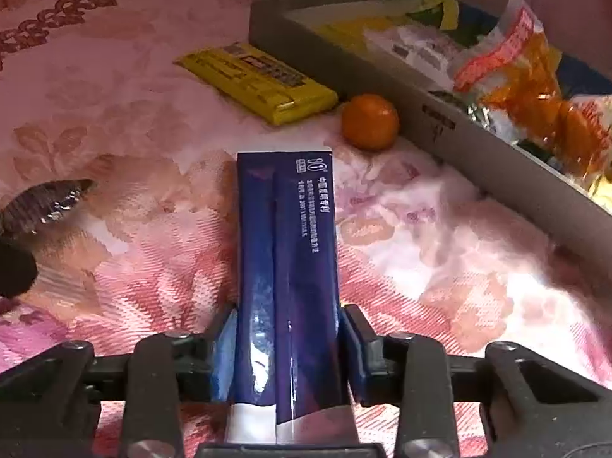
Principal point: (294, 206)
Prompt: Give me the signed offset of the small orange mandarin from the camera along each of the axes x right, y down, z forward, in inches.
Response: (1.8, -1.8, 10.2)

